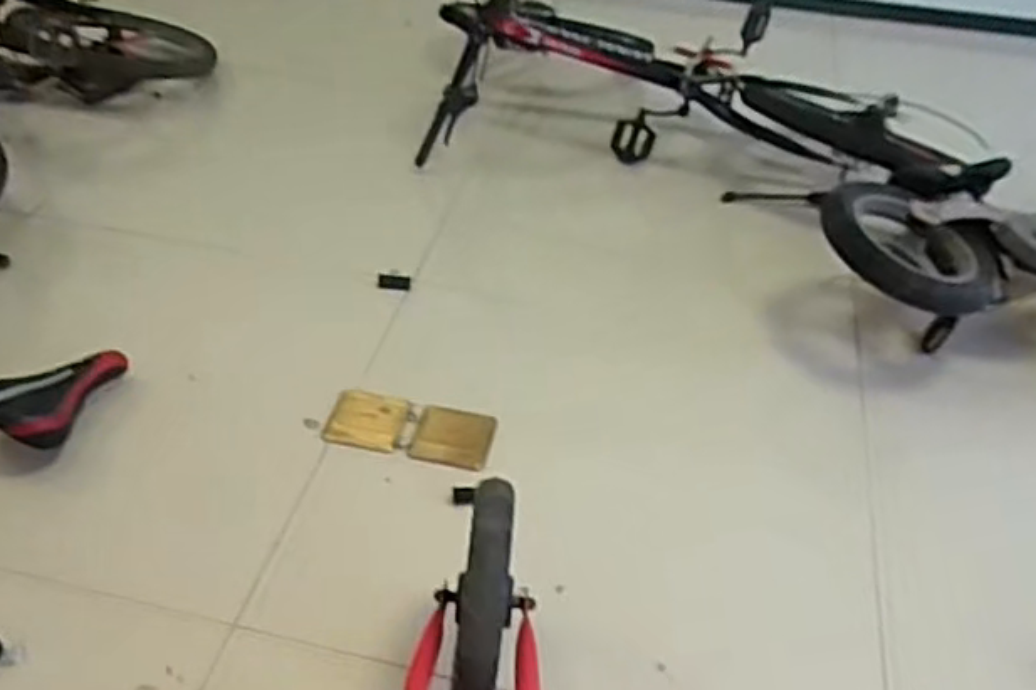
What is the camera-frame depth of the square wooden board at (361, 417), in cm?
147.7
